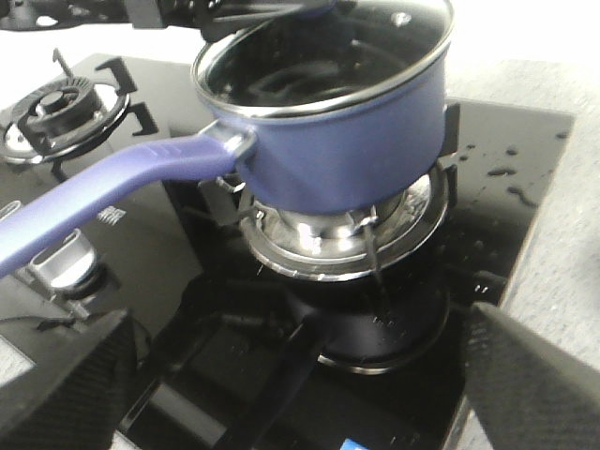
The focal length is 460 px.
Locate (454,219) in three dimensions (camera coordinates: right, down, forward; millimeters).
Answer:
(125, 5, 368)

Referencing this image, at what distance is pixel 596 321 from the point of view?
295mm

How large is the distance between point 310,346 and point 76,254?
19.4cm

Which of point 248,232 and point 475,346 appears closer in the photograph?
point 475,346

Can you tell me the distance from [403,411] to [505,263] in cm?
13.1

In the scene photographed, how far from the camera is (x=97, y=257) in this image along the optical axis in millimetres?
418

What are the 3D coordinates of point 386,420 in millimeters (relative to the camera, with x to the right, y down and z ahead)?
(52, 120, 270)

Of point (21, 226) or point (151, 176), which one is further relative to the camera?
point (151, 176)

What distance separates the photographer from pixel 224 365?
31.6 centimetres

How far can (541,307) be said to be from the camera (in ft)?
1.016

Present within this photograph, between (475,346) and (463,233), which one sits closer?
(475,346)

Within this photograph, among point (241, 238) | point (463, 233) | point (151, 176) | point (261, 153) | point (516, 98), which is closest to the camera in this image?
point (151, 176)

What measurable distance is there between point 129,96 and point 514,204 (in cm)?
51.3

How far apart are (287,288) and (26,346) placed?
208 millimetres

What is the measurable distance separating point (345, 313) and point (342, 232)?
58 mm

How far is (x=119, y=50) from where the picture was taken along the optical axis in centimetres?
76.8

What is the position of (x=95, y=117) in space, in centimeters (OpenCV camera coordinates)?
(-26.5, -12.6, 60.9)

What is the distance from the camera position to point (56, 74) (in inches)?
29.48

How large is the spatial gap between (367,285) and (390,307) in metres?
0.025

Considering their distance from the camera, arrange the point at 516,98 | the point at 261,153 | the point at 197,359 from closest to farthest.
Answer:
the point at 261,153 < the point at 197,359 < the point at 516,98

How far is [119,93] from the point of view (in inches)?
25.22

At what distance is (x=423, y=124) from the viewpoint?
26.5cm

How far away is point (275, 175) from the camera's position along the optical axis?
268mm
